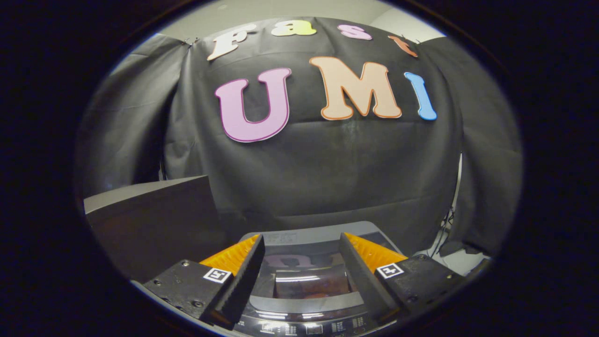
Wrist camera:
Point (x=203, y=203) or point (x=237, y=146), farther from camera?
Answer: Point (x=237, y=146)
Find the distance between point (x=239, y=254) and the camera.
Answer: Roughly 98 millimetres
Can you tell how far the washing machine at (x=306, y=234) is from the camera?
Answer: Roughly 354 millimetres
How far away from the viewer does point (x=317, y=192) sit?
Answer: Roughly 538 millimetres
